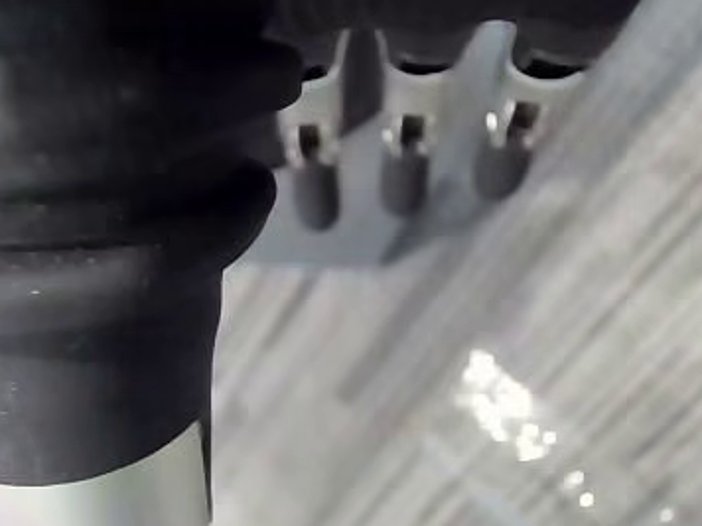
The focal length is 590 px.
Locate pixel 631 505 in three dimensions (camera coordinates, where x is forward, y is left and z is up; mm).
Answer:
(540, -262, -227)

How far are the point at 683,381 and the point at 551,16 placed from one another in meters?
0.52

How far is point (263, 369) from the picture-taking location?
743 millimetres

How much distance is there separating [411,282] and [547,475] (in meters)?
0.24

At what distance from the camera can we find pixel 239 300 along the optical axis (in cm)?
75.7

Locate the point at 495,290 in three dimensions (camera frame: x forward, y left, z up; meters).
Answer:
(0.597, -0.146, -0.028)

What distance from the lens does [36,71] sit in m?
0.04

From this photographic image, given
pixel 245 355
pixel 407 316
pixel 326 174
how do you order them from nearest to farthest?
1. pixel 326 174
2. pixel 407 316
3. pixel 245 355

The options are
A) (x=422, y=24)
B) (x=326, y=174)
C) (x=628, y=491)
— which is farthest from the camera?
(x=628, y=491)

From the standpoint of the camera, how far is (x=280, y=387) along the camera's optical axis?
2.399 feet

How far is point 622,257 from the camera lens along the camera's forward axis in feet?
1.76

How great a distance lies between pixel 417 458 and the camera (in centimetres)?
64.2

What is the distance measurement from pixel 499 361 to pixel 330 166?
19.17 inches

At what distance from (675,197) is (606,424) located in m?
0.22

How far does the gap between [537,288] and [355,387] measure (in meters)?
0.24

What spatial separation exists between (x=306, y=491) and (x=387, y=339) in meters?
0.23

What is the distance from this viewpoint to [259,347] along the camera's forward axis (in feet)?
2.44

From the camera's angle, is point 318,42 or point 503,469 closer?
point 318,42

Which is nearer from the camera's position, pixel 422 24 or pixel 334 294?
pixel 422 24

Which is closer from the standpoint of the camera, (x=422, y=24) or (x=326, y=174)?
(x=422, y=24)

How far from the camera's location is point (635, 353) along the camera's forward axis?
537 mm

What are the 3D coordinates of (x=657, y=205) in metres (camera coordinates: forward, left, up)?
(0.523, -0.270, 0.050)

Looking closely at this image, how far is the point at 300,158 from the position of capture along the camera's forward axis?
14.8 cm
